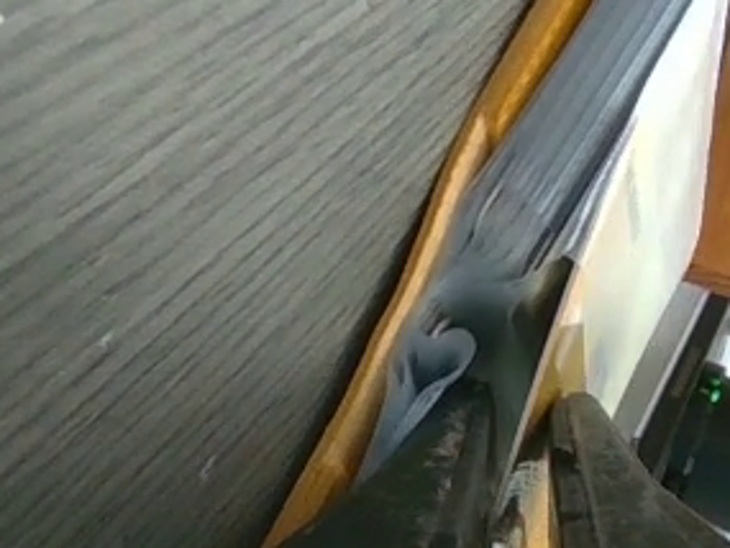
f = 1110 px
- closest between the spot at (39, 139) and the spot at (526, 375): the spot at (39, 139)
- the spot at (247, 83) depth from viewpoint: 0.083 metres
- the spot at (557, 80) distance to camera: 0.138 metres
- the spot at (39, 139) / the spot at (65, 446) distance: 0.023 metres
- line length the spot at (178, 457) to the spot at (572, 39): 0.078 metres
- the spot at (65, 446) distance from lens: 0.078 metres
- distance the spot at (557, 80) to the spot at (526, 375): 0.038 metres
